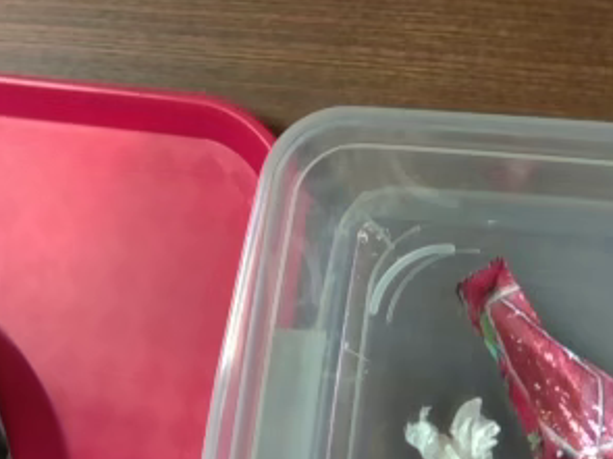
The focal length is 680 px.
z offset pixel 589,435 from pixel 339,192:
3.4 centimeters
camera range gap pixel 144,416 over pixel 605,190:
8.7 centimeters
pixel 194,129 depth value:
26.3 centimeters
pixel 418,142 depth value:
15.3 centimeters
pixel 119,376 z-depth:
26.1 centimeters
